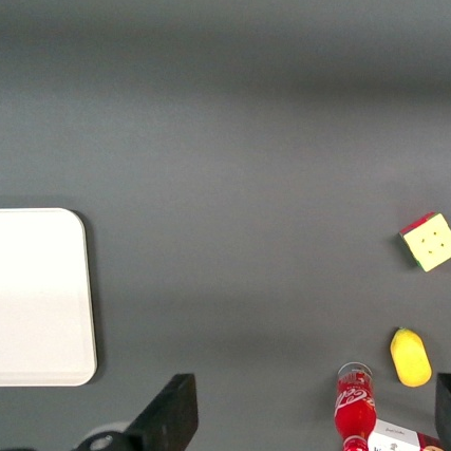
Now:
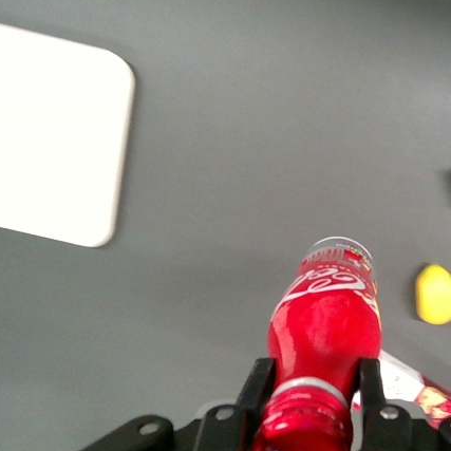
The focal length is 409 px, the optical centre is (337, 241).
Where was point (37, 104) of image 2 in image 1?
[5, 268]
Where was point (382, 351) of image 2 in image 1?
[378, 421]
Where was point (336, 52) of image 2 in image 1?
[259, 156]
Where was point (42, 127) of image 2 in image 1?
[14, 287]
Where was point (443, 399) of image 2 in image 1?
out of view
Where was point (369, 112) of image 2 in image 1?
[303, 202]
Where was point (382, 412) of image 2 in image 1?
on the gripper
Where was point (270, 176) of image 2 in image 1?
[228, 282]
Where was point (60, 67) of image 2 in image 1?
[18, 231]
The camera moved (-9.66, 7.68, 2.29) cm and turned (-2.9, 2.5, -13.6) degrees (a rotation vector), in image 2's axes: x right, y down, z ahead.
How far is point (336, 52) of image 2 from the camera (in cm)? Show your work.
In image 1: (259, 156)
Lens distortion: small
Corrected for the turn = (259, 156) rotated by (2.9, -2.5, 13.6) degrees = (265, 115)
Parallax in x = 265 − 336 = -71 px
Pixels from centre = 265 − 337 = -72 px
Depth = (focal length × move right − pixels from centre × move ahead) ÷ parallax = (409 × (-9.66) − (-72) × 2.29) ÷ (-71) = (-3950.94 − (-164.88)) ÷ (-71) = -3786.06 ÷ (-71) = 53.3 cm
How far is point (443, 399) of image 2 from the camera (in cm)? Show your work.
In image 1: out of view, so can't triangulate
Depth by eye ≈ 55.9 cm
